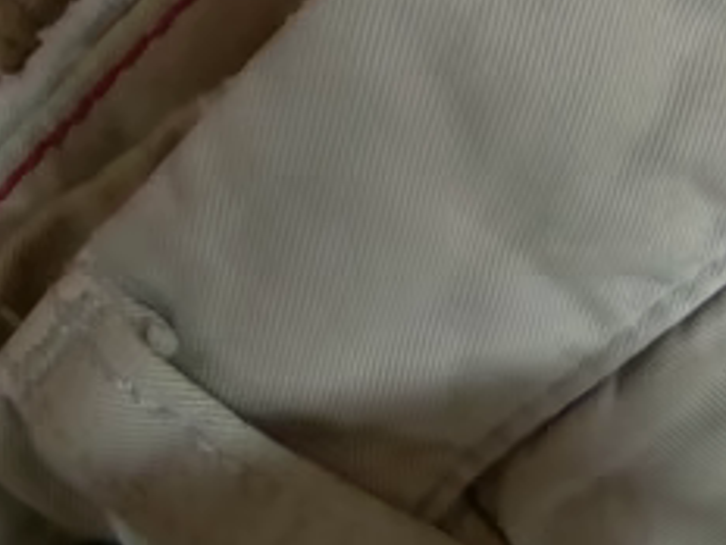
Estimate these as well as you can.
Point (433, 108) has a depth from the camera of 3.4 inches.
Straight-line distance, point (204, 424) to point (524, 505): 1.2 inches.
The estimated depth of point (233, 433) from the camera is 3.6 inches.
